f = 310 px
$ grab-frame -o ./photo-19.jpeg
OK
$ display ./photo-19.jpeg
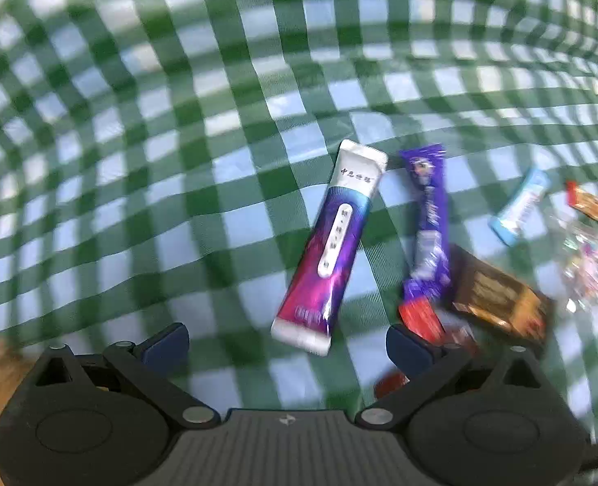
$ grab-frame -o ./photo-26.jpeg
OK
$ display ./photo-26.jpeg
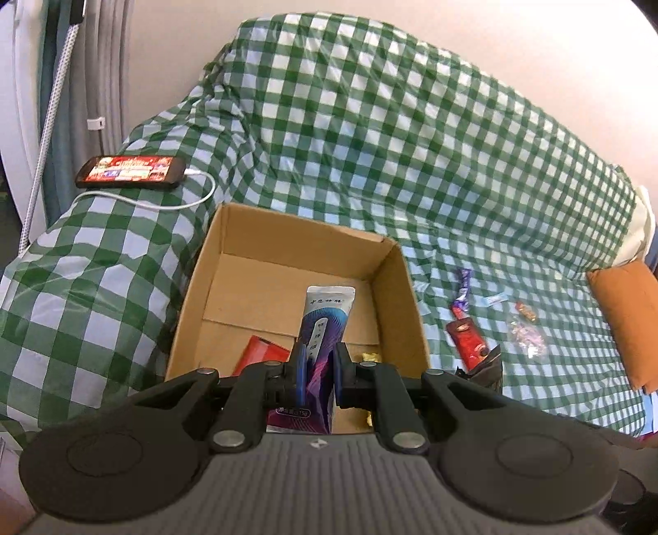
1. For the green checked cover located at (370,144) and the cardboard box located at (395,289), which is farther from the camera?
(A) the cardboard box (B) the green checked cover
B
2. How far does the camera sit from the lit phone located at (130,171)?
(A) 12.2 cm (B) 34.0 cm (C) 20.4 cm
B
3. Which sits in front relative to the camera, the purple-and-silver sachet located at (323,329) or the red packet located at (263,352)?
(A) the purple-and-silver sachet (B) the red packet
A
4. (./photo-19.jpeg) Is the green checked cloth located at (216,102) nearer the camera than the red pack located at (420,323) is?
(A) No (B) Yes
A
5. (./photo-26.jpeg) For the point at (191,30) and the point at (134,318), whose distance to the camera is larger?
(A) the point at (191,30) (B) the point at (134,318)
A
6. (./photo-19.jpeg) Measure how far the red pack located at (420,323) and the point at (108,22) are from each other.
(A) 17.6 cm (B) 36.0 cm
B
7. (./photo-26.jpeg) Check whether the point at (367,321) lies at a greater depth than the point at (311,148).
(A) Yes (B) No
B
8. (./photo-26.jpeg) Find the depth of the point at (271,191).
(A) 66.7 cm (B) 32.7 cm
A
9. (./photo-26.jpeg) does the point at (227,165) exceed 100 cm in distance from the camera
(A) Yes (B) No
B
